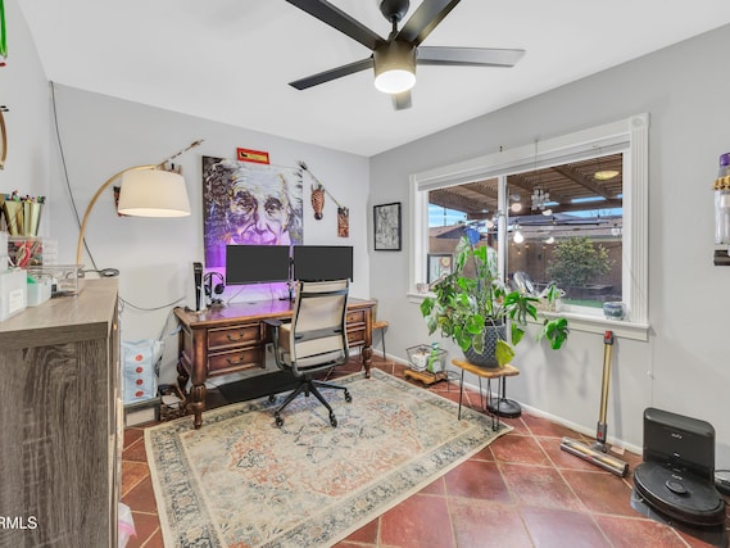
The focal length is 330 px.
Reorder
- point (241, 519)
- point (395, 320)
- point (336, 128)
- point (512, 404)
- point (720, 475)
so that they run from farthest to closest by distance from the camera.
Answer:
1. point (395, 320)
2. point (336, 128)
3. point (512, 404)
4. point (720, 475)
5. point (241, 519)

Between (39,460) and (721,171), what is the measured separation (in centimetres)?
278

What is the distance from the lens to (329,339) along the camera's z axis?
100 inches

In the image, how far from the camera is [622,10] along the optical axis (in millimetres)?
1686

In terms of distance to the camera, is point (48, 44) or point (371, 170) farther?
point (371, 170)

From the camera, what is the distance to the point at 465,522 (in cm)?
156

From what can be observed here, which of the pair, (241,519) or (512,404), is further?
(512,404)

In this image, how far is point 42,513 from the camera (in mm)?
502

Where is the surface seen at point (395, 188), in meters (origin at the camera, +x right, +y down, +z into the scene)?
(0.35, -0.99, 3.76)

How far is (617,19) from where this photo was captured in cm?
175

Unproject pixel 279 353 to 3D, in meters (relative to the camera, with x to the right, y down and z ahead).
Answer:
(-0.66, 0.60, 2.46)

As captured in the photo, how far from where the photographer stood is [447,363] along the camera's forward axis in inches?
130

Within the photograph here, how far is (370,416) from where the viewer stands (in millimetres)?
2504

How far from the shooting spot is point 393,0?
57.6 inches

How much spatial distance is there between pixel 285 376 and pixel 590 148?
3.12 m

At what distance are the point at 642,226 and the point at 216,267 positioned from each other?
10.5 ft

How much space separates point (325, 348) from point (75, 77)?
2.60m

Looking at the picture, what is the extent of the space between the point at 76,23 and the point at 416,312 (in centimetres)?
330

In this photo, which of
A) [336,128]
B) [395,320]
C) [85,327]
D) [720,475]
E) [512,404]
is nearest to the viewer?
[85,327]

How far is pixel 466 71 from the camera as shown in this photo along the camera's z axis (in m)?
2.19

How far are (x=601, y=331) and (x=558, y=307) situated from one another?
32 cm

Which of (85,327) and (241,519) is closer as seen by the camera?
(85,327)

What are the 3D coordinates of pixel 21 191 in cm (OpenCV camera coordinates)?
(-168, -40, 154)
